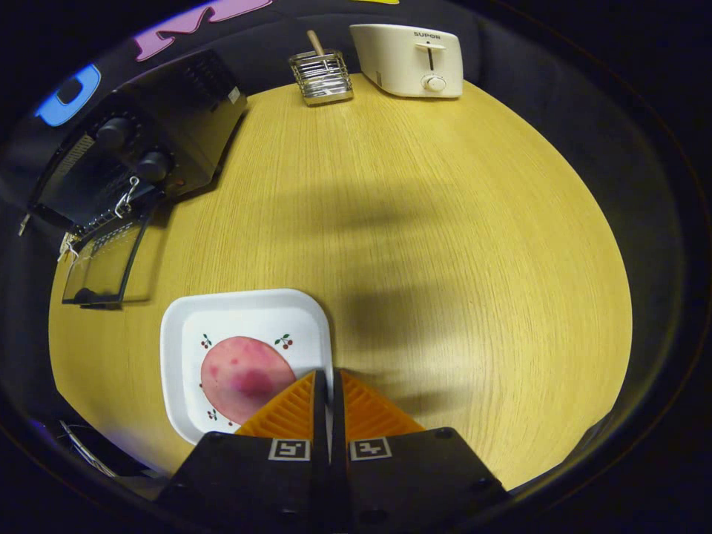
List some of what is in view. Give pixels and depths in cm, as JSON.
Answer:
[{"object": "pink meat slice", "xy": [242, 374], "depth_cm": 15.2}, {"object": "white square plate", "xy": [242, 311], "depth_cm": 17.3}, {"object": "black toaster oven", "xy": [146, 156], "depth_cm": 13.5}, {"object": "round light-wood table", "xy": [443, 222], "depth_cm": 18.2}]

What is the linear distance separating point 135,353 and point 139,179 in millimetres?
228

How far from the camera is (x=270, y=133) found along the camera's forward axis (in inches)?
10.07

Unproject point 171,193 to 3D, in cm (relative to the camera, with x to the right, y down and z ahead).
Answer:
(-20.0, -9.8, 20.0)

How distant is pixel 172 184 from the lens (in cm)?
18.8

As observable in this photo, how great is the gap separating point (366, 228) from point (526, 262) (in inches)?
5.40

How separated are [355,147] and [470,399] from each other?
0.906 ft

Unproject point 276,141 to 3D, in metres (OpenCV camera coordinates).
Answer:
(-0.091, -0.176, 0.245)

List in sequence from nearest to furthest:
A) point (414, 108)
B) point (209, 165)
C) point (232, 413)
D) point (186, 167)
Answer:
point (232, 413)
point (186, 167)
point (209, 165)
point (414, 108)

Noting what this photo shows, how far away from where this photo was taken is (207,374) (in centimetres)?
15.5

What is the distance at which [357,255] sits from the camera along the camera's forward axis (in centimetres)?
18.1

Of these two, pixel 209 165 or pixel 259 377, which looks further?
pixel 209 165

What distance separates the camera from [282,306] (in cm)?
17.1

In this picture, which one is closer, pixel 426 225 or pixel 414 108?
pixel 426 225

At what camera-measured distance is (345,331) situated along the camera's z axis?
0.164 meters

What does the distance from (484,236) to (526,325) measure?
0.087 m

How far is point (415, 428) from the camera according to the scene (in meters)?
0.078

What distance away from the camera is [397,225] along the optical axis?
186 millimetres
